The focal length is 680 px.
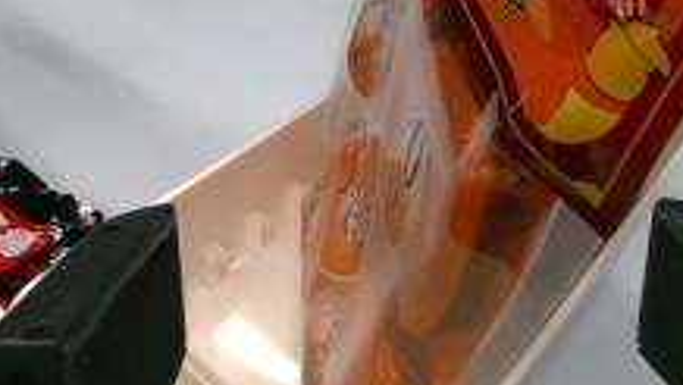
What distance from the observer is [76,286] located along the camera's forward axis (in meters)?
0.076

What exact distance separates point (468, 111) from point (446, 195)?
0.060 feet

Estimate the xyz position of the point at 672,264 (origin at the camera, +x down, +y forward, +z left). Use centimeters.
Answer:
(0.9, 8.8, -4.3)

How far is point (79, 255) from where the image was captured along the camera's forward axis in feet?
0.276

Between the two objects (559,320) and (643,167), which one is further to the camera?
(559,320)

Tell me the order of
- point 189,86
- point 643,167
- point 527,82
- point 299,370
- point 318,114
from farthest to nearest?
1. point 189,86
2. point 318,114
3. point 299,370
4. point 527,82
5. point 643,167

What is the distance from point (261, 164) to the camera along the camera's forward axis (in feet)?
0.932

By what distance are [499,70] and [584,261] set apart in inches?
1.65

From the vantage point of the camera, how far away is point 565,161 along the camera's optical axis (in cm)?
11.3

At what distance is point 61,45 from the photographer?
414 mm

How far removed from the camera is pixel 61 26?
1.408 ft

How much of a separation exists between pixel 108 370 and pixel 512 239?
0.085m

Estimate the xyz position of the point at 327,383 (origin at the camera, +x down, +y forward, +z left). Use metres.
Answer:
(0.060, 0.212, 0.004)

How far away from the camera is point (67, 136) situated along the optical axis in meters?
0.355

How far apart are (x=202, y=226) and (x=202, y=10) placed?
0.229 m

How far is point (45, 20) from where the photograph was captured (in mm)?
434

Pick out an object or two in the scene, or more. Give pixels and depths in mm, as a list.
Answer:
- bin (239,230): 288 mm

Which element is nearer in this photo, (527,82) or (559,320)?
(527,82)
